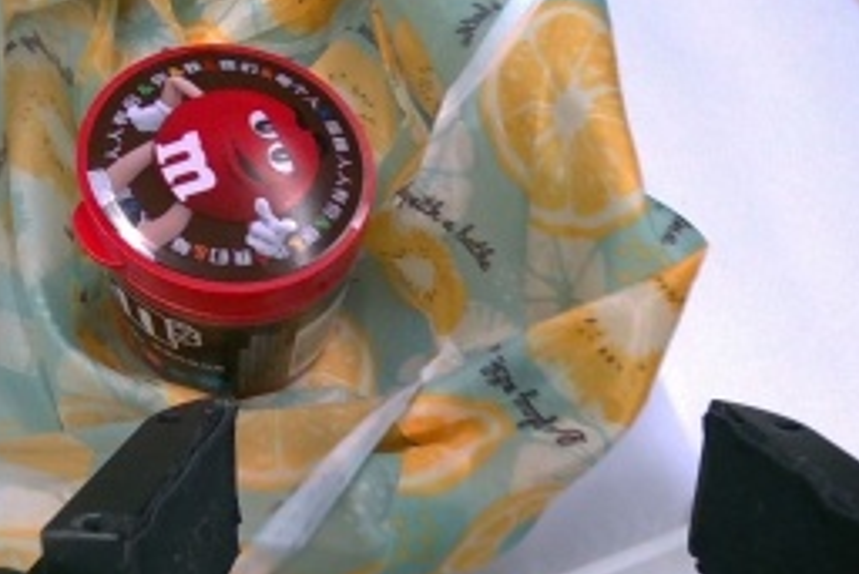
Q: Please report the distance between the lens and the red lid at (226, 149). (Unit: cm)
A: 15.7 cm.
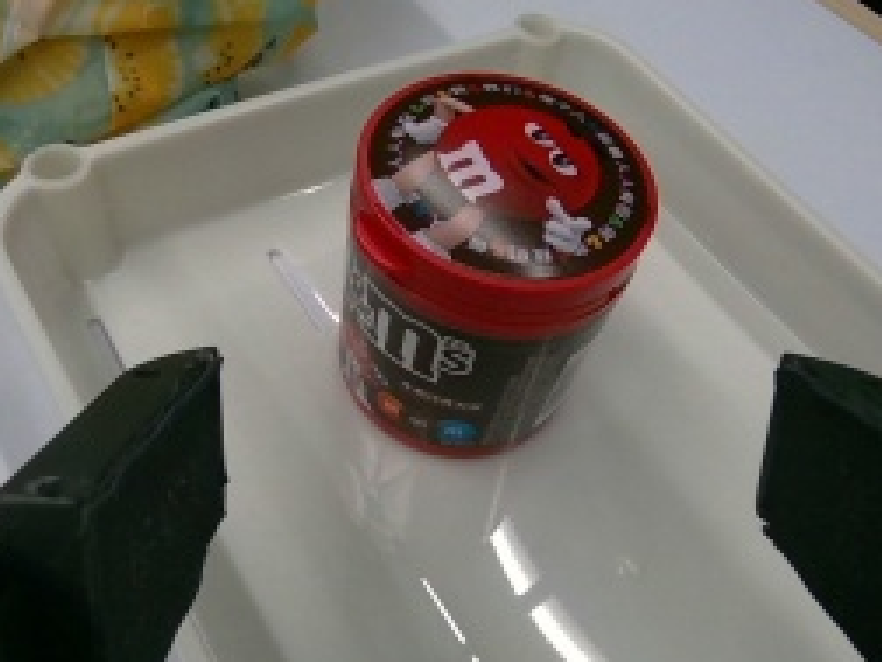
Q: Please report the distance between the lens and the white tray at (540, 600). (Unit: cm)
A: 18.7 cm.
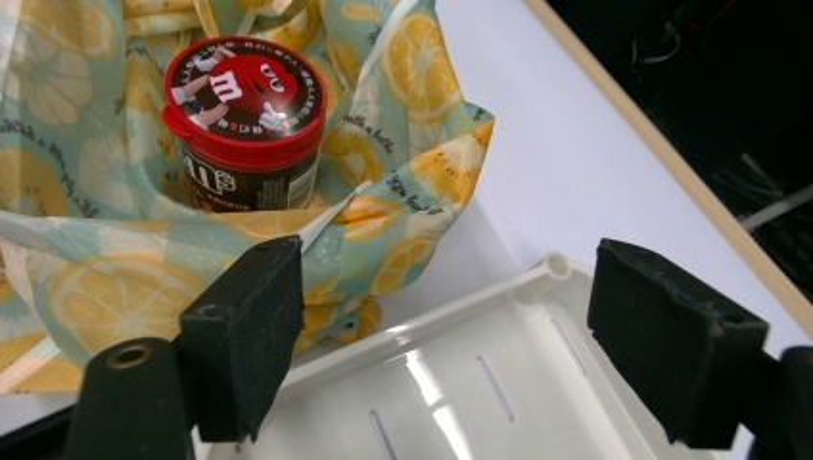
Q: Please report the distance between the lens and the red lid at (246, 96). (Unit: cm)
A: 16.8 cm.
